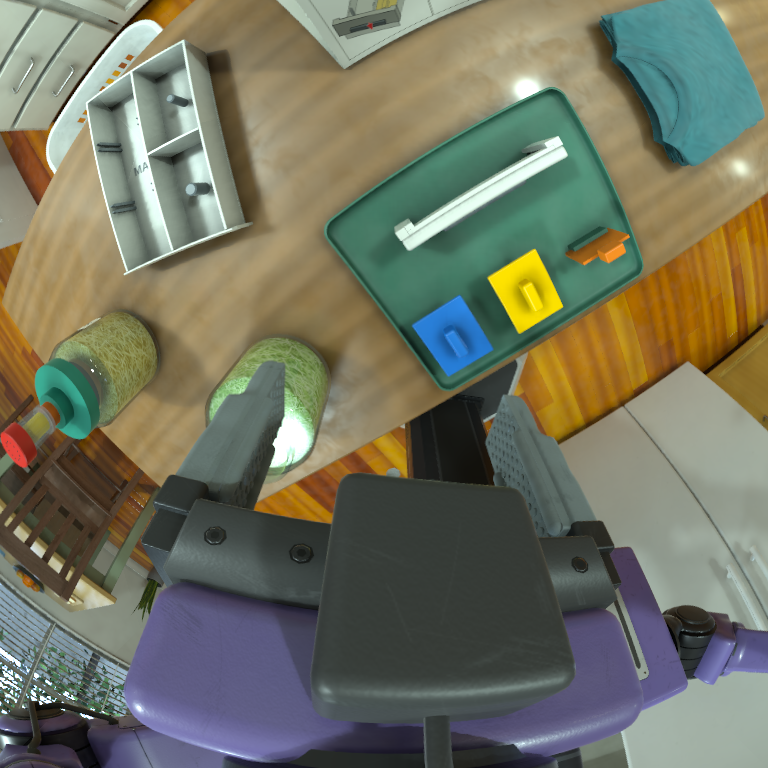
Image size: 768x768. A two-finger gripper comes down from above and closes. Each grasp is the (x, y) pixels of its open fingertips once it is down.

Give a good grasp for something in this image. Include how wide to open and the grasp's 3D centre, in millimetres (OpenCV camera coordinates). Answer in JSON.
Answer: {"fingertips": [[421, 352], [484, 312]], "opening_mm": 80, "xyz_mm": [72, -54, 374]}

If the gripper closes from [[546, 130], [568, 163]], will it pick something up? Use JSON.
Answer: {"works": false, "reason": "off_balance"}

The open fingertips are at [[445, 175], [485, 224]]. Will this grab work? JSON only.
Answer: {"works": true}

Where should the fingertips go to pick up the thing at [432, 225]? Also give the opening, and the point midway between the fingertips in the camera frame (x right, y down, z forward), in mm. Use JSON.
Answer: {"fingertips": [[468, 174], [490, 208]], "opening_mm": 39, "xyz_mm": [89, -179, 294]}

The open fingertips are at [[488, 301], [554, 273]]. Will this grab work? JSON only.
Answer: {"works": true}

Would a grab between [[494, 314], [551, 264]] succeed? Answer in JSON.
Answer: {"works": true}

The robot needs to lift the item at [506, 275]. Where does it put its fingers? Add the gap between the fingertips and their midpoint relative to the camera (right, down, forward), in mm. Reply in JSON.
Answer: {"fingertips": [[492, 309], [554, 271]], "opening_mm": 80, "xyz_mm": [146, -98, 347]}

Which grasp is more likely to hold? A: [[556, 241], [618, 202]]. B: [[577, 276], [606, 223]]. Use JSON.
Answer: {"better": "B", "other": "misses"}

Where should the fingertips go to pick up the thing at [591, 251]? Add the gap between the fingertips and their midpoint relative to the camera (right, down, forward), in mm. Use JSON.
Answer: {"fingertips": [[567, 265], [629, 229]], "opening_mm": 89, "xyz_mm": [227, -144, 313]}

